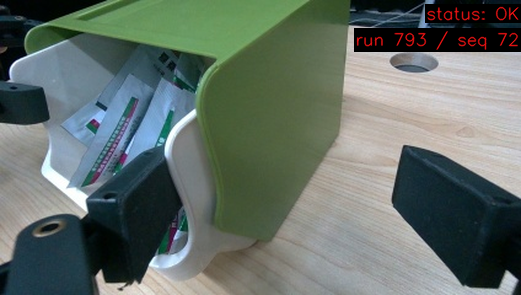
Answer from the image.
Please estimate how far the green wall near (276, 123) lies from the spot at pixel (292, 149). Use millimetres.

30

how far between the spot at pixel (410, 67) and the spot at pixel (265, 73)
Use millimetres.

291

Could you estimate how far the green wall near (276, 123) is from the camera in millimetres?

131

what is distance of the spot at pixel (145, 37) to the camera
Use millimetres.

113

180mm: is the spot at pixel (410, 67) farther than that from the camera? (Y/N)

Y.

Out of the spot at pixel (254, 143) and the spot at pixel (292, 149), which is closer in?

spot at pixel (254, 143)

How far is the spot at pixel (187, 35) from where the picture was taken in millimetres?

111

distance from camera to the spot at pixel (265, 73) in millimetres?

109

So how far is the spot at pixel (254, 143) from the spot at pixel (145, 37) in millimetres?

65

